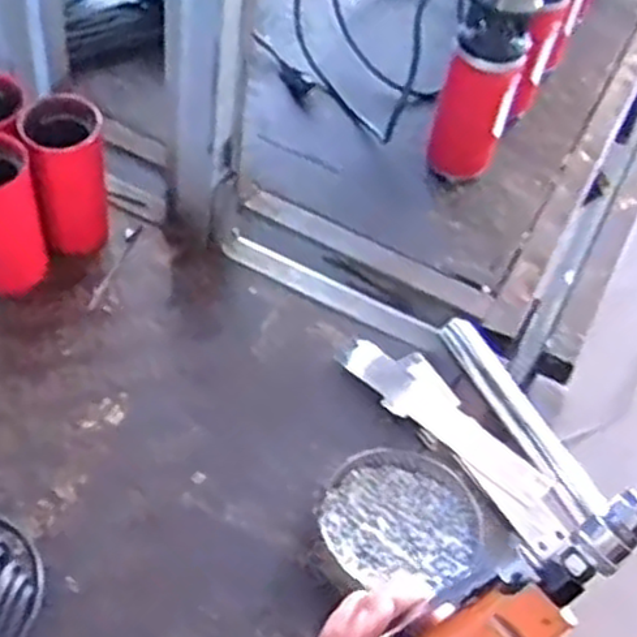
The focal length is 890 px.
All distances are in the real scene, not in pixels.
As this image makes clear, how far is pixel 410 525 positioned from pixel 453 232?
15.83 inches

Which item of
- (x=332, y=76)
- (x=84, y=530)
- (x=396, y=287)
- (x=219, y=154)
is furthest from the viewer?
(x=332, y=76)

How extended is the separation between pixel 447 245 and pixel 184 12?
43.9cm

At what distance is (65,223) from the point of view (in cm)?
90.8

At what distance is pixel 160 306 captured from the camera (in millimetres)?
916

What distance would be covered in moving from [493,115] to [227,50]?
396 millimetres

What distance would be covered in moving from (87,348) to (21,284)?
105 mm

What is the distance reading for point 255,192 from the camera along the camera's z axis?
1059mm

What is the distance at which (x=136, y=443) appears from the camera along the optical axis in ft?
2.72

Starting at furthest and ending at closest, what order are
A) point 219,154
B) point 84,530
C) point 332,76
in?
1. point 332,76
2. point 219,154
3. point 84,530

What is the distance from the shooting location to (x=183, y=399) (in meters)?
0.86

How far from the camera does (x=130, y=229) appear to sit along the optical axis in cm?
98.0

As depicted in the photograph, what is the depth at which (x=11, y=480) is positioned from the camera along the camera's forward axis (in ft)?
2.58

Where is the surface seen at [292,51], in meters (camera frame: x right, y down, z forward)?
(-0.036, -0.355, 1.212)

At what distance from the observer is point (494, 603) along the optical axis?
38.9 cm

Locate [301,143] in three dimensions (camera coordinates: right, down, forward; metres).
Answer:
(-0.022, -0.214, 1.115)

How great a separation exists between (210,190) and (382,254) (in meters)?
0.22

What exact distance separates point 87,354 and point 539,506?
458 millimetres

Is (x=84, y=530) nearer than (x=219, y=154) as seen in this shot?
Yes

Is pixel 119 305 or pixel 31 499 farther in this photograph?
pixel 119 305

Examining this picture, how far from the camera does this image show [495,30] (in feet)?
3.15

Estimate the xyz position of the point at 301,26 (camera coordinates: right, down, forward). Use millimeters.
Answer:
(-25, -393, 1230)

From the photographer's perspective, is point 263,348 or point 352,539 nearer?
point 352,539
